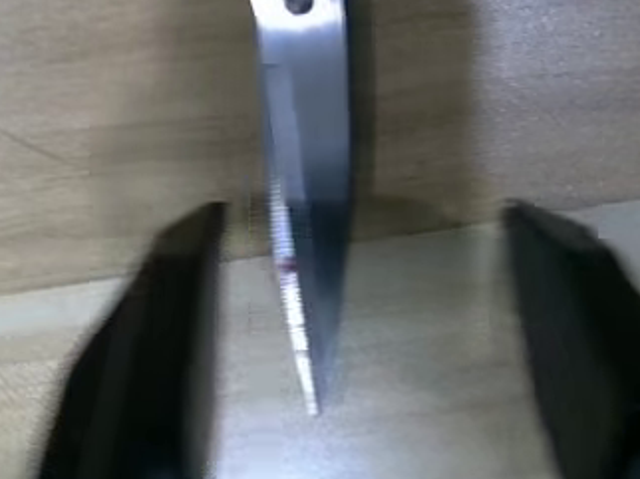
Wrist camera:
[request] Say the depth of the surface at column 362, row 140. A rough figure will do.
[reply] It's roughly 14 centimetres from the lens.
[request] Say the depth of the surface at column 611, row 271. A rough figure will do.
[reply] It's roughly 10 centimetres from the lens.
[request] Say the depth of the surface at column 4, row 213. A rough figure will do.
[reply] It's roughly 15 centimetres from the lens.
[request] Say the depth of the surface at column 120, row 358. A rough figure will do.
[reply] It's roughly 9 centimetres from the lens.
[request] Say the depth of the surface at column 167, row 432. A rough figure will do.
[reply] It's roughly 8 centimetres from the lens.
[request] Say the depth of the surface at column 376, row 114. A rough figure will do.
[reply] It's roughly 14 centimetres from the lens.
